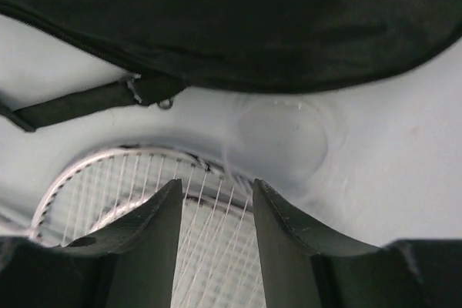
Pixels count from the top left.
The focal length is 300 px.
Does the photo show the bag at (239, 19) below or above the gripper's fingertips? In the photo, the bag at (239, 19) is above the gripper's fingertips.
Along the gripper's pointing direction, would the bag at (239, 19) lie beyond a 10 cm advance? no
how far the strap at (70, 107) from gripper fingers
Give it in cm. Around 12.9 cm, I'd say.
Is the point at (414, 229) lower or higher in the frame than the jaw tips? The point at (414, 229) is lower in the frame.
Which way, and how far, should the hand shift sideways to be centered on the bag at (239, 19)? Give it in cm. 1.2 cm right to line up with the bag at (239, 19).
